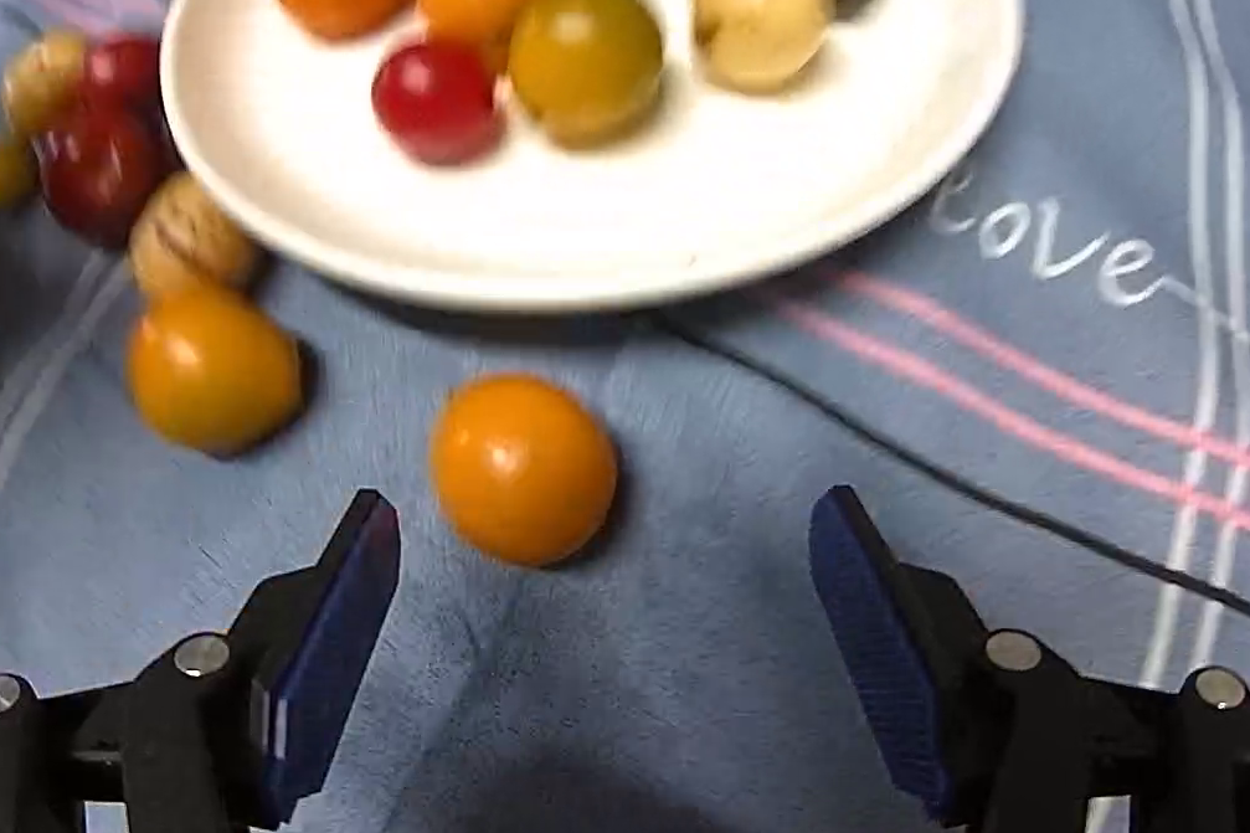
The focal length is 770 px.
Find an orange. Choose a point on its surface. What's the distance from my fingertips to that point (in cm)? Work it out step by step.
Where the fingertips would meet: at (616, 517), depth ≈ 12.9 cm
Orange: at (524, 468), depth ≈ 13.3 cm
Forward = object depth − fingertip depth = 13.3 − 12.9 = 0.4 cm
Right of the fingertips ≈ -1.6 cm
Down from the fingertips ≈ -0.8 cm
Straight-line distance = √(forward² + right² + down²) = √(0.4² + (-1.6)² + (-0.8)²) = 1.8 cm
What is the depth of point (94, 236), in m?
0.186
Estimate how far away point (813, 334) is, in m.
0.169
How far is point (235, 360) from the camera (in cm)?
14.9
